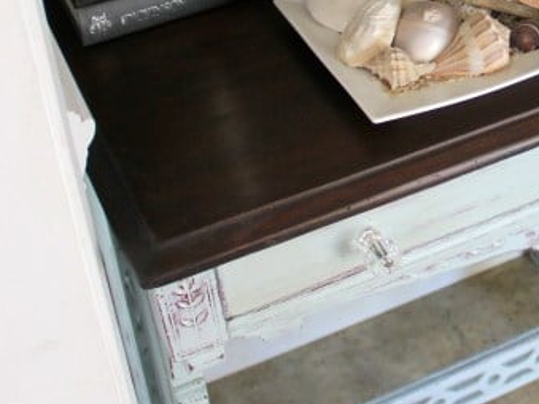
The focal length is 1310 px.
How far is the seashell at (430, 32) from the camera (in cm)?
118.8
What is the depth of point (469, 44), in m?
1.183
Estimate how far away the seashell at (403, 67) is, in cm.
116.8
